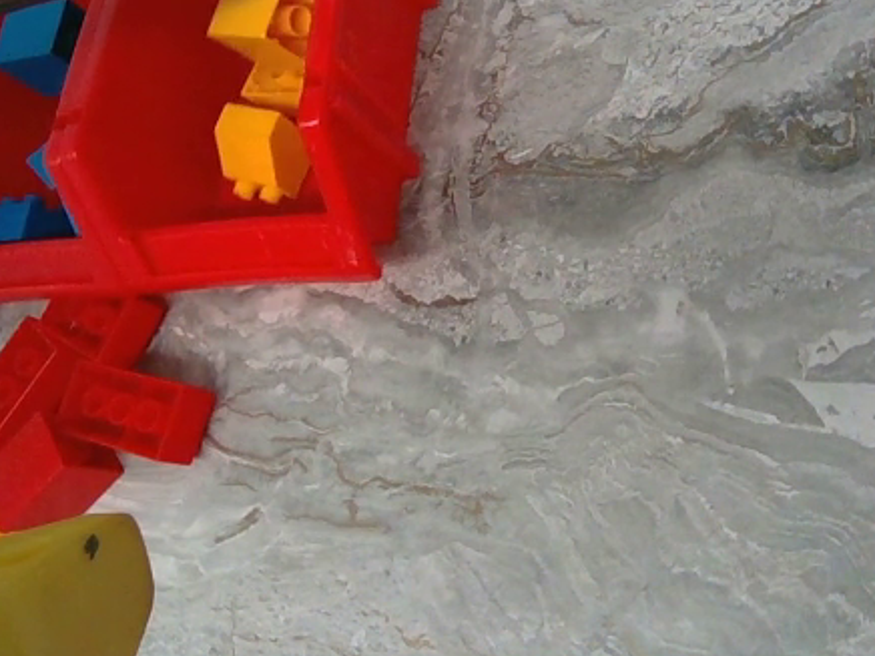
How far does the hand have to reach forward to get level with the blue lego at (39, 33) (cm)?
About 30.3 cm.
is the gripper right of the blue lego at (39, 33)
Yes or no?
Yes.
